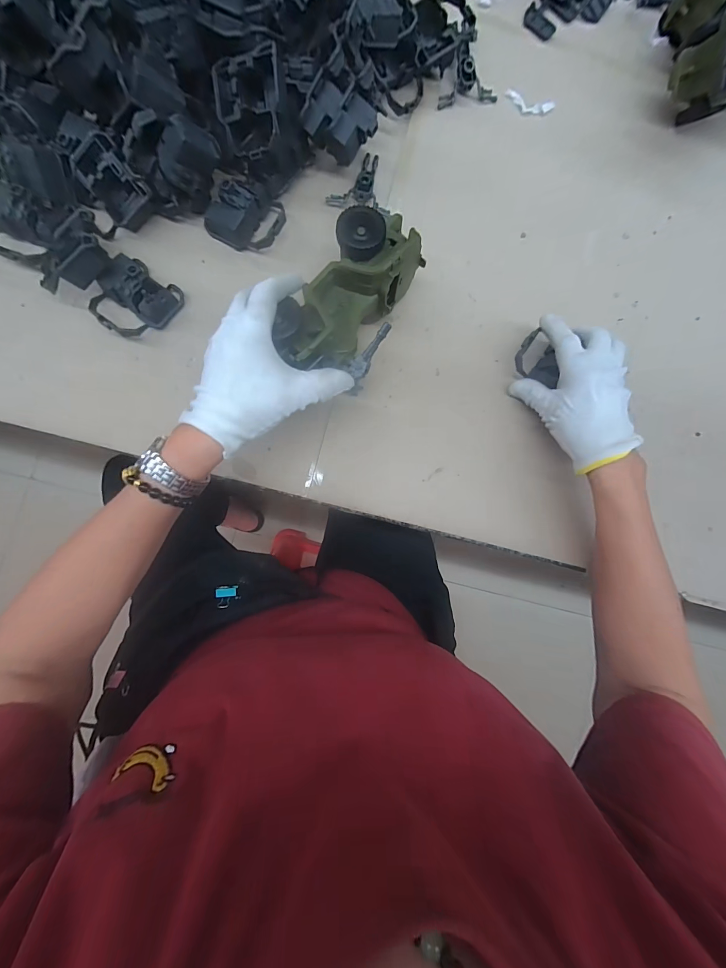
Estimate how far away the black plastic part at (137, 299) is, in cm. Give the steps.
Opposite edges: (96, 277), (167, 325)
Actual size ≈ 8.6 cm
Size in the image = √((167 − 96)² + (325 − 277)²) = 86 px
Focal length ≈ 350 px
Depth = focal length × actual size ÷ size in the image = 350 × 8.6 ÷ 86 = 35.0 cm
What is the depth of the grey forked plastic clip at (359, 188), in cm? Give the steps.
Opposite edges: (367, 151), (367, 206)
Actual size ≈ 6.1 cm
Size in the image = 206 − 151 = 55 px
Depth = focal length × actual size ÷ size in the image = 350 × 6.1 ÷ 55 = 38.8 cm
